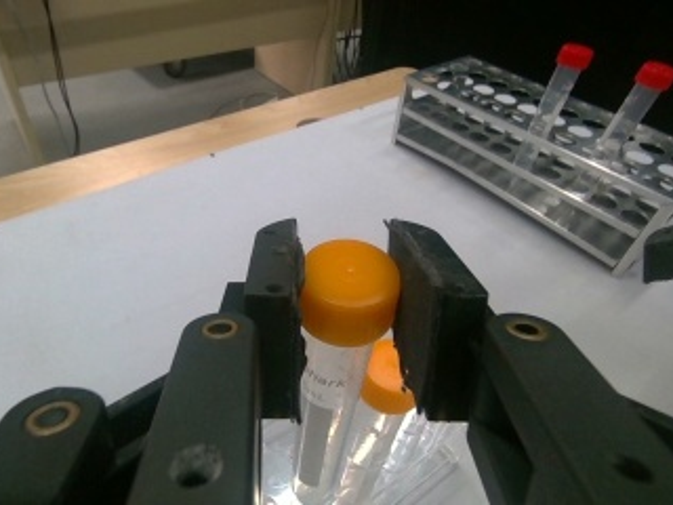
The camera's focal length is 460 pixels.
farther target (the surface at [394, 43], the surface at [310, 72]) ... the surface at [310, 72]
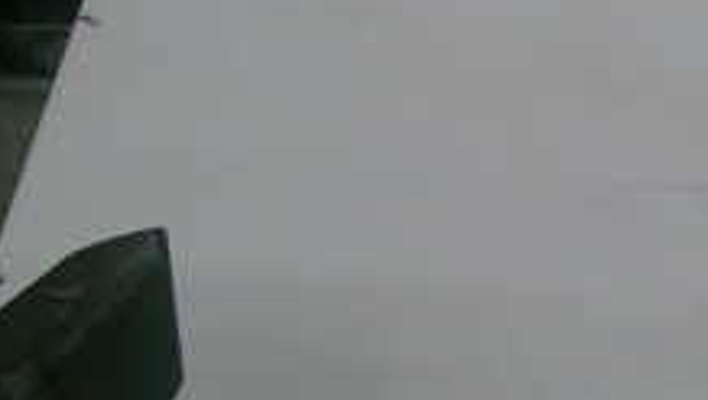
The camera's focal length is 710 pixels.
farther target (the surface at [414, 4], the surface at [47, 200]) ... the surface at [414, 4]
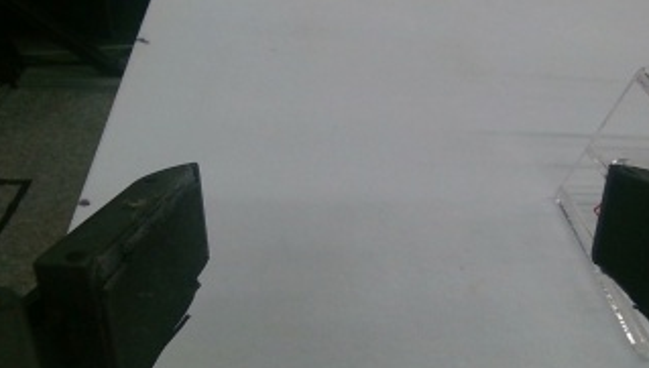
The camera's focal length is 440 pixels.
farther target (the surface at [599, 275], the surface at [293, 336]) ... the surface at [599, 275]
